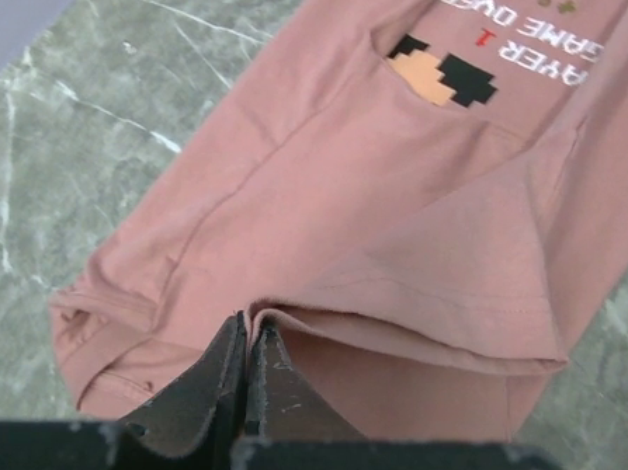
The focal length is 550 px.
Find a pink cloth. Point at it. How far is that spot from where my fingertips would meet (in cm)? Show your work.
Where the fingertips would meet: pixel (254, 332), depth ~ 14.9 cm
Pink cloth: pixel (476, 292), depth ~ 22.2 cm
Ahead = object depth - fingertip depth = 22.2 - 14.9 = 7.3 cm
Right of the fingertips ~ 8.7 cm
Down from the fingertips ~ -0.7 cm
Straight-line distance = sqrt(ahead**2 + right**2 + down**2) = sqrt(7.3**2 + 8.7**2 + (-0.7)**2) = 11.4 cm
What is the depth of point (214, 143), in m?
0.37
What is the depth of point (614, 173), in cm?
29.1
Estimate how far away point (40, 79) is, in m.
0.45
